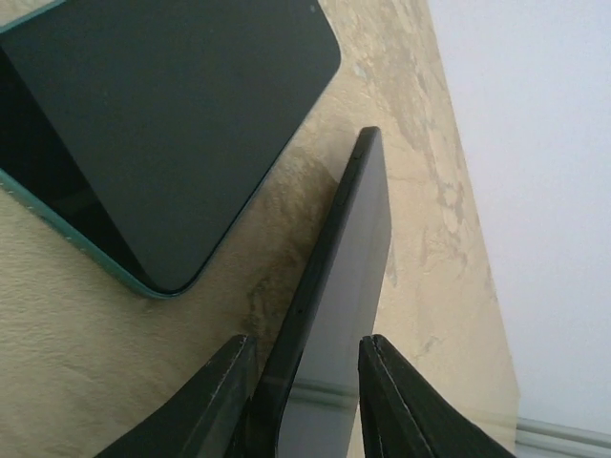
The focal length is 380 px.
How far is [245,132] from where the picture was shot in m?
0.125

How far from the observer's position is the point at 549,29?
0.315 metres

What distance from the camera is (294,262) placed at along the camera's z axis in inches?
6.05

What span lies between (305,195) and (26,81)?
0.348 ft

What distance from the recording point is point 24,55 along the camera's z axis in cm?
7.8

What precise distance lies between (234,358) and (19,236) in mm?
54

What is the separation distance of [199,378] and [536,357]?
53.9 centimetres

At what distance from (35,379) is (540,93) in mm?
410

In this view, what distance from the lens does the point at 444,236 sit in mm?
315

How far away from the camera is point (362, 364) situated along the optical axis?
0.082m

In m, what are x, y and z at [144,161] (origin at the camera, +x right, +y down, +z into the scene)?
(-0.042, -0.017, 0.096)

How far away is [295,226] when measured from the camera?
15.7cm

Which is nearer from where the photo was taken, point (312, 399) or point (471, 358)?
point (312, 399)

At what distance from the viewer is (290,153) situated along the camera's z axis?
0.159m

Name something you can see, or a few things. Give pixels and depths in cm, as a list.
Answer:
- phone (348, 258): 12.8 cm

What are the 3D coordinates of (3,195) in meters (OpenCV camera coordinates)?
(-0.064, -0.007, 0.078)

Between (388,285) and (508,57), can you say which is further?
(508,57)

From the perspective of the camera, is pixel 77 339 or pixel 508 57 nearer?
pixel 77 339
